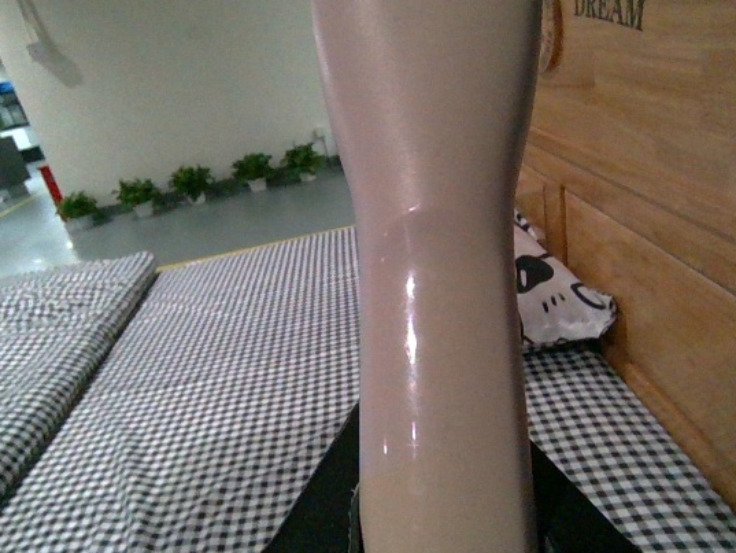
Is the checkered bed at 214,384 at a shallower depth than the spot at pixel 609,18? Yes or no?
No
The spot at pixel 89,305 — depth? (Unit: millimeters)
1416 millimeters
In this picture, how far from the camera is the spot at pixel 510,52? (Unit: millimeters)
86 millimeters
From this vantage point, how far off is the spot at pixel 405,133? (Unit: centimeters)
8.5 centimeters
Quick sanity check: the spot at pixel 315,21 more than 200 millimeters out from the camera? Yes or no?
No
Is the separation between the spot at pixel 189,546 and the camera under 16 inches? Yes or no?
No
